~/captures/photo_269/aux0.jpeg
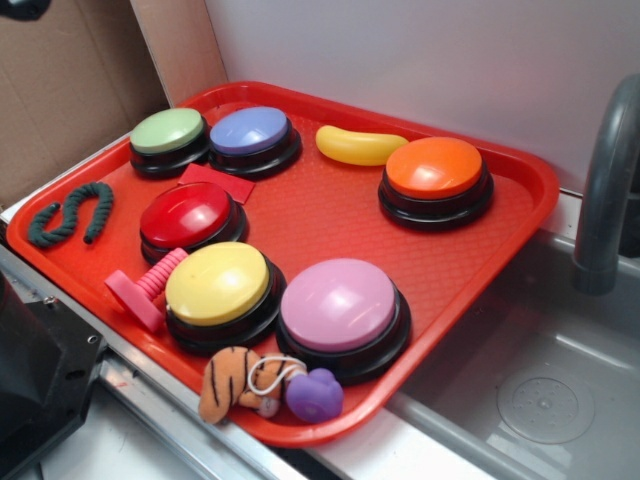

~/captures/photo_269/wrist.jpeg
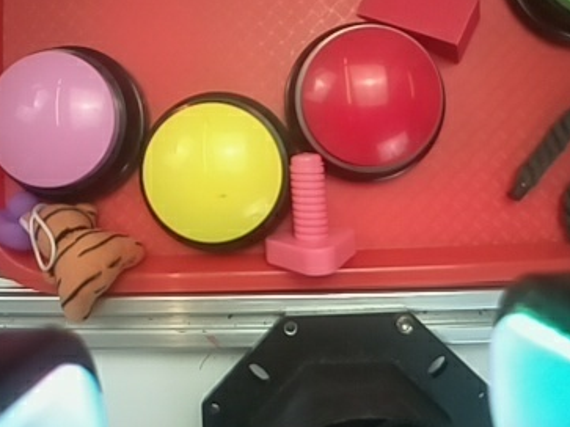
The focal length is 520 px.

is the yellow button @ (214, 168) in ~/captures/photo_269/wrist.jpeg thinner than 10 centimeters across yes
